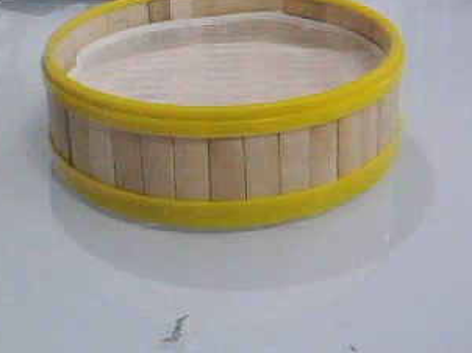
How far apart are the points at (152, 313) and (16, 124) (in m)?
0.224
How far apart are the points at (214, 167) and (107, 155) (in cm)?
6.0
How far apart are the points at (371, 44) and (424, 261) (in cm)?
17.9
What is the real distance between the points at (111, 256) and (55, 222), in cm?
4.8
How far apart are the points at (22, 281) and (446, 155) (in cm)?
25.7
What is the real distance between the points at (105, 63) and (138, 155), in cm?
14.6
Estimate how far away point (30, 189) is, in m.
0.444
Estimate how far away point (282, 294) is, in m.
0.360
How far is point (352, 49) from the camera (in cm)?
53.5
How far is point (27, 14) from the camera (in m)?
0.728
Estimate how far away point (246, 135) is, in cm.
38.3
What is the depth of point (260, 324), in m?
0.344
